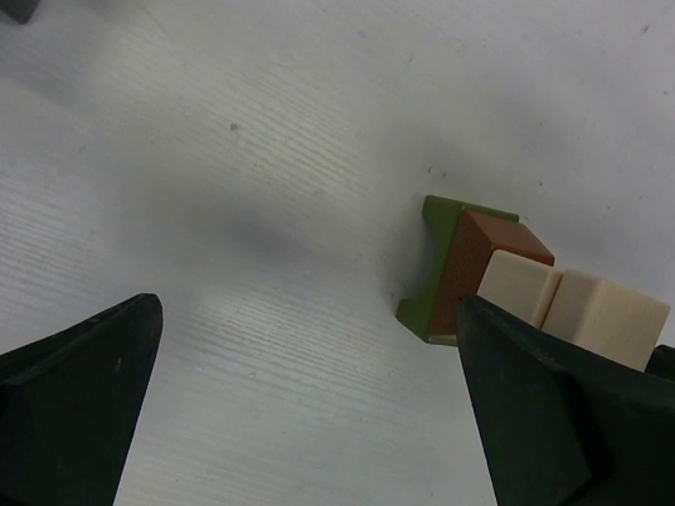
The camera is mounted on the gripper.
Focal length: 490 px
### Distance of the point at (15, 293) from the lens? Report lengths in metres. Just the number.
0.178

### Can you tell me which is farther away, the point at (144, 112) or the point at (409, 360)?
point at (409, 360)

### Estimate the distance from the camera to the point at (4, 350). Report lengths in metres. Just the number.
0.181

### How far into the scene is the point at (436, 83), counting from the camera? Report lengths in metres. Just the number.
0.211

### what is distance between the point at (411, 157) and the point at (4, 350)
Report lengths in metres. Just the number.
0.179

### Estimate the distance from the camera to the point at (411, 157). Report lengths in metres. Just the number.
0.215

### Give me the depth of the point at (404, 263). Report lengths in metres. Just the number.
0.225

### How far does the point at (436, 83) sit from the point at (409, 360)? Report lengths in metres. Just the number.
0.128

